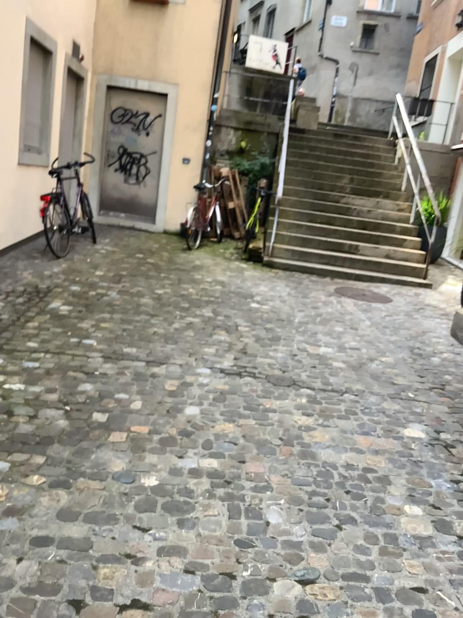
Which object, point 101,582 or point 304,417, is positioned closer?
point 101,582

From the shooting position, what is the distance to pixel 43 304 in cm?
436

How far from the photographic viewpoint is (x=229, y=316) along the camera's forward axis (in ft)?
15.3

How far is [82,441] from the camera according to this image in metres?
2.58

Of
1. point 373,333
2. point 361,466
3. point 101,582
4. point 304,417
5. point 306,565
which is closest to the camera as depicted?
point 101,582

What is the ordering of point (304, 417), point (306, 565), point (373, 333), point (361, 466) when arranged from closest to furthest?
point (306, 565), point (361, 466), point (304, 417), point (373, 333)

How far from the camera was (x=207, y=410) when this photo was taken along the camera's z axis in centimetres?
304

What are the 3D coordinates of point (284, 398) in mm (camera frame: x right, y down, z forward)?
(342, 610, 3291)

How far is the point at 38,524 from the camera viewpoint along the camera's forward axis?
2.05 meters

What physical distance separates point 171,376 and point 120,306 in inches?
53.2

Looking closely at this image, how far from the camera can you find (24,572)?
1829 mm

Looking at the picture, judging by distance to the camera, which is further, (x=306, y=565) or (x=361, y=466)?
(x=361, y=466)

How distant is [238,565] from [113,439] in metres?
0.97

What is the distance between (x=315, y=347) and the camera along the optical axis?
4.20 meters

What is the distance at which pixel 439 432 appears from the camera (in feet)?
10.1

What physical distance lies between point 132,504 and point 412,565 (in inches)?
45.9

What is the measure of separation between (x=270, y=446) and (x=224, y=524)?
656 millimetres

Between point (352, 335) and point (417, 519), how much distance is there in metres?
2.39

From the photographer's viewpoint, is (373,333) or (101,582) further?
(373,333)

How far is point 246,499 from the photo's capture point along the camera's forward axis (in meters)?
2.32

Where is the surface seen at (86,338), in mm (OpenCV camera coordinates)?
(-1055, 262, 3801)

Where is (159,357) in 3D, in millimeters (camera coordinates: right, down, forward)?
(-503, 387, 3643)

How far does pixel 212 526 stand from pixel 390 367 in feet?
7.59
